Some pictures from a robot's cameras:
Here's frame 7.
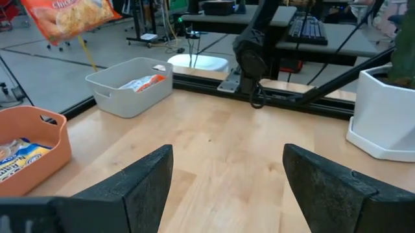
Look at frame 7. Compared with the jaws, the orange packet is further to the left in the image.
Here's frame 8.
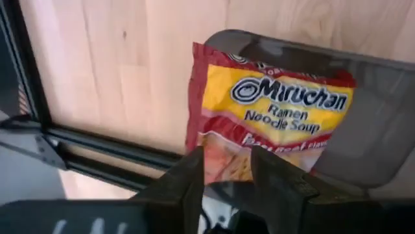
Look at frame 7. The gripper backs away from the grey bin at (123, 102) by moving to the right.
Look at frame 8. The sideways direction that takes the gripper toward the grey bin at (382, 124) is right.
